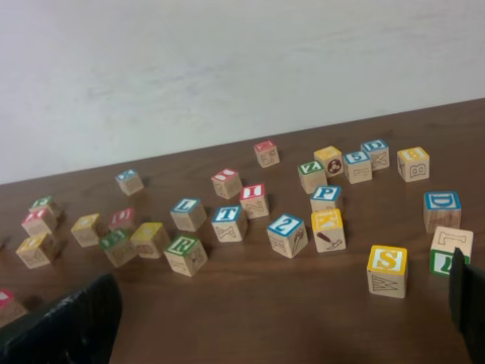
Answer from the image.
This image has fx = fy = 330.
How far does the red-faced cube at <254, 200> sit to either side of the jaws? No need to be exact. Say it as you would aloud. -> three centimetres left
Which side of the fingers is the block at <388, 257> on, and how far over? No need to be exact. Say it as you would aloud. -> nine centimetres right
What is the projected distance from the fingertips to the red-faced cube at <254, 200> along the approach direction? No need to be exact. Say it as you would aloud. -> twenty-eight centimetres
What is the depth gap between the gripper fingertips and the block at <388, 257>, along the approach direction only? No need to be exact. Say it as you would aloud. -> fifteen centimetres
